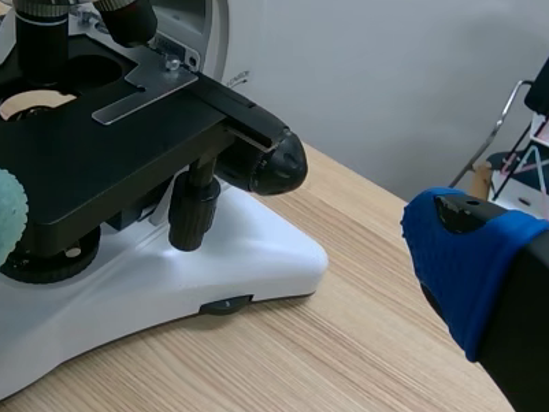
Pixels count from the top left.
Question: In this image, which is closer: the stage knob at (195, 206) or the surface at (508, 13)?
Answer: the stage knob at (195, 206)

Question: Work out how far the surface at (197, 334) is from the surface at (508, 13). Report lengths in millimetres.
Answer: 1107 mm

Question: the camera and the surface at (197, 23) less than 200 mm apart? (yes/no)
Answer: no

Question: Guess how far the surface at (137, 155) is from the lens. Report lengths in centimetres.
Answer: 22.9 cm

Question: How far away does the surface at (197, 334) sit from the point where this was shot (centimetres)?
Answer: 38.9 cm

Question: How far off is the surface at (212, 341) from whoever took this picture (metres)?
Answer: 0.388 m

